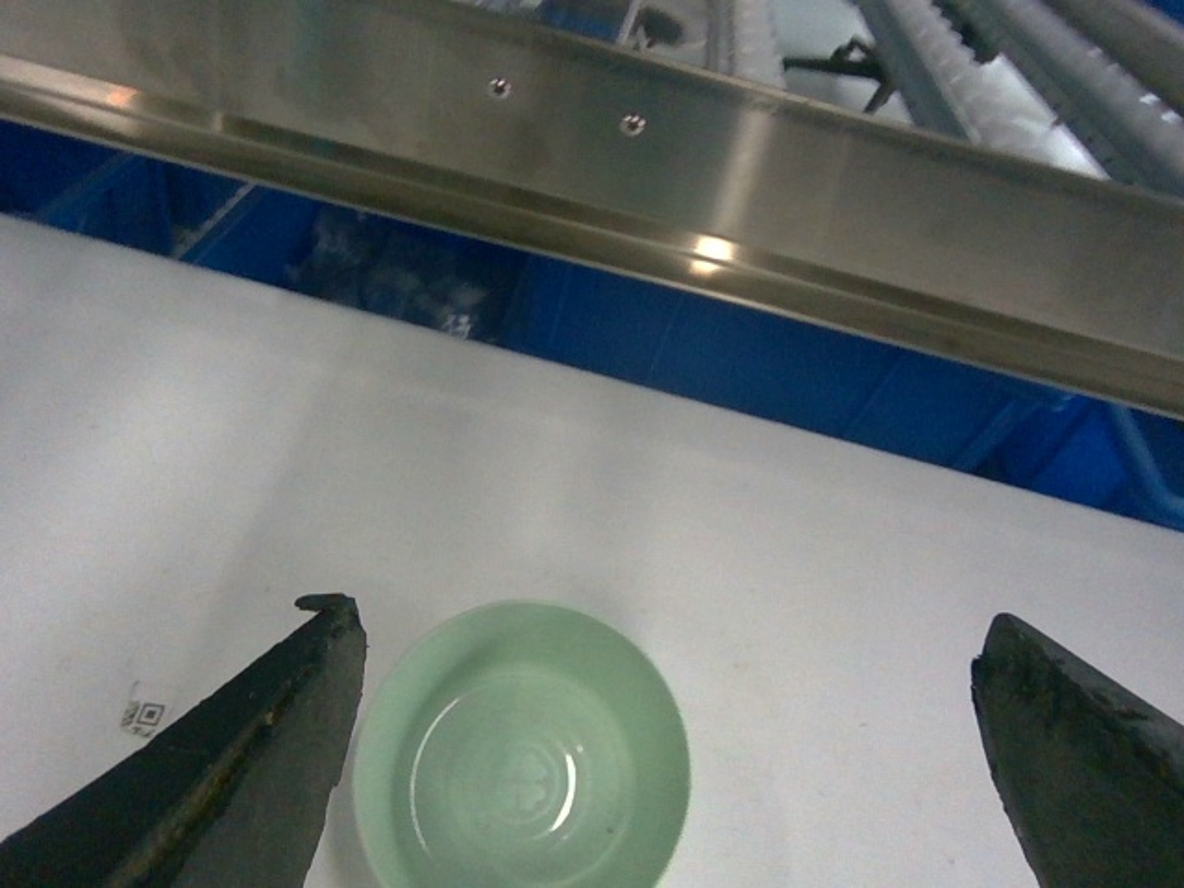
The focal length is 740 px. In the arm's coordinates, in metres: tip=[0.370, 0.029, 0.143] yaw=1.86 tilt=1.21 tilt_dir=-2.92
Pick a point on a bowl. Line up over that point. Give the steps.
Bowl: at (520, 770)
Spot straight below the gripper: below the picture
Offset right in the picture ~ -0.004 m
Offset up in the picture ~ 0.042 m
Picture right, in the arm's axes = (cos(yaw), sin(yaw)) = (cos(1.86), sin(1.86)) = (-0.285, 0.958)
Picture up, in the arm's axes = (-sin(yaw), cos(yaw)) = (-0.958, -0.285)
Move = offset right * picture right + offset up * picture up = -0.004 * (-0.285, 0.958) + 0.042 * (-0.958, -0.285) = (-0.039, -0.016) m
Goal = tip + move = (0.370, 0.029) + (-0.039, -0.016) = (0.331, 0.013) m
Length of the move = sqrt((-0.039)**2 + (-0.016)**2) = 0.042 m
Lined up before moving (within 0.02 m)? 0.042 >= 0.02, so no
